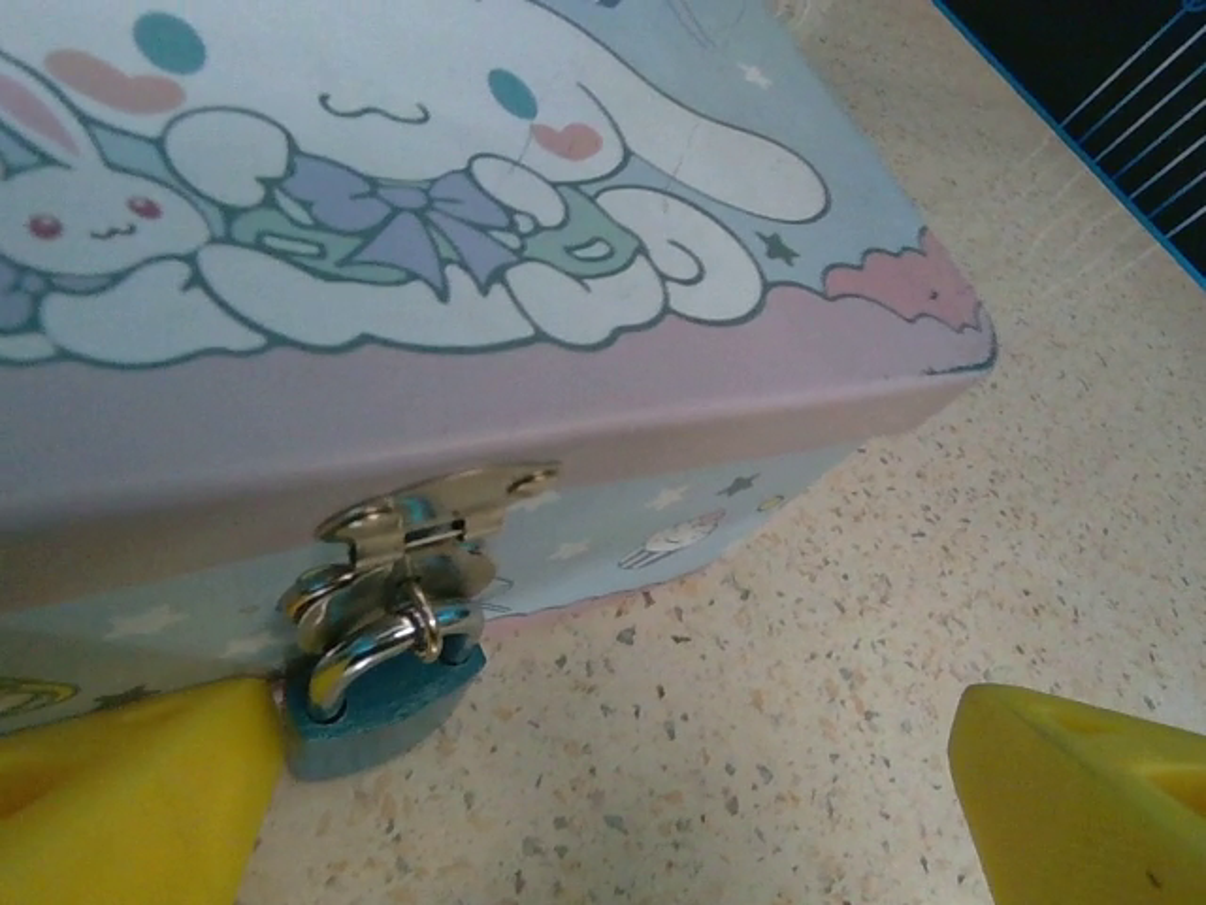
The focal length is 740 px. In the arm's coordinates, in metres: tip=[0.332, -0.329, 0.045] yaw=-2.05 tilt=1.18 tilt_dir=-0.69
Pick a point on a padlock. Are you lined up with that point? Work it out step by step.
Padlock: at (375, 700)
Where the gripper would land if lowered straight down: (519, 779)
Offset right in the image ≈ -0.029 m
Offset up in the image ≈ -0.001 m
Image right, in the arm's axes = (cos(yaw), sin(yaw)) = (cos(-2.05), sin(-2.05)) = (-0.461, -0.887)
Image up, in the arm's axes = (-sin(yaw), cos(yaw)) = (0.887, -0.461)
Move = offset right · image right + offset up · image up = -0.029 · (-0.461, -0.887) + (-0.001) · (0.887, -0.461) = (0.012, 0.026) m
Target = tip + move = (0.332, -0.329) + (0.012, 0.026) = (0.344, -0.303) m
Distance to move = √(0.012² + 0.026²) = 0.029 m
Lined up (within 0.02 m)? 0.029 ≥ 0.02, so no
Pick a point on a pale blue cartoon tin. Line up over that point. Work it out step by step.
Pale blue cartoon tin: at (566, 246)
Where the gripper would land if lowered straight down: (519, 779)
Offset right in the image ≈ -0.026 m (measured in the arm's xy plane; from this camera angle, the point appears right of the landing spot)
Offset up in the image ≈ 0.031 m
Image right, in the arm's axes = (cos(yaw), sin(yaw)) = (cos(-2.05), sin(-2.05)) = (-0.461, -0.887)
Image up, in the arm's axes = (-sin(yaw), cos(yaw)) = (0.887, -0.461)
Move = offset right · image right + offset up · image up = -0.026 · (-0.461, -0.887) + 0.031 · (0.887, -0.461) = (0.039, 0.009) m
Target = tip + move = (0.332, -0.329) + (0.039, 0.009) = (0.371, -0.320) m
Distance to move = √(0.039² + 0.009²) = 0.040 m
Lined up to begin with (within 0.02 m)? 0.040 ≥ 0.02, so no
